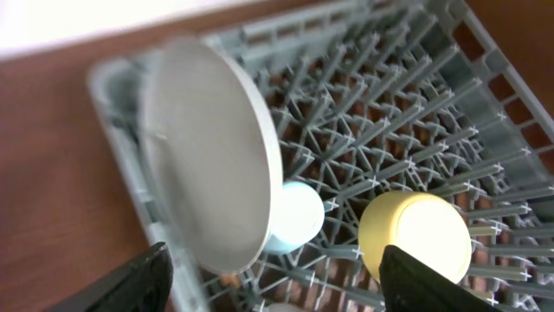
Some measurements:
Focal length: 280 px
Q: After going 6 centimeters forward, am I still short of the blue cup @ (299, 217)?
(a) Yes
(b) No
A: a
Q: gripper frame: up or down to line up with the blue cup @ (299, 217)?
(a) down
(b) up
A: a
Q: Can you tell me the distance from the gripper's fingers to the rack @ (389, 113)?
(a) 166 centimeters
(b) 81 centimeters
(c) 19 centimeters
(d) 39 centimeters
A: d
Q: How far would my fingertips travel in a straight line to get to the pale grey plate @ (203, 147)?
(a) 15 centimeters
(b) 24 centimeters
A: a
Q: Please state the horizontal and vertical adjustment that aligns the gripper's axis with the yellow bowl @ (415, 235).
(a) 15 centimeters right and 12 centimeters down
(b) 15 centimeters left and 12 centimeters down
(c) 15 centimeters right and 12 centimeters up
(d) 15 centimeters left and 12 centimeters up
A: a
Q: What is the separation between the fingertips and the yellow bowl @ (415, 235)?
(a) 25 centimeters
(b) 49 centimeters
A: a
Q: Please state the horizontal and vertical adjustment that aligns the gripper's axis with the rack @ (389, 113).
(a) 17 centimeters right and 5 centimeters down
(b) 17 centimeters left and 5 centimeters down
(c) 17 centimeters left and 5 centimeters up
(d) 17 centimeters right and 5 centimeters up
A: a
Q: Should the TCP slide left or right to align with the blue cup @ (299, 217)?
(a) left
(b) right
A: b
